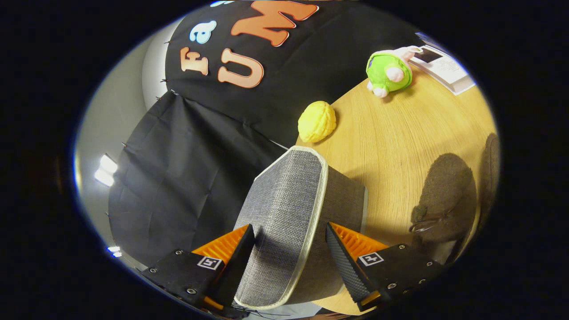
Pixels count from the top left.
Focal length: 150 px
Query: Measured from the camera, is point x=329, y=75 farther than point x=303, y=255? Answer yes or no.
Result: yes
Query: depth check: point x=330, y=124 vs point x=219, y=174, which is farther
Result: point x=219, y=174
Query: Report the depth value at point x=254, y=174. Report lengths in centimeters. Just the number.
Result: 94.8
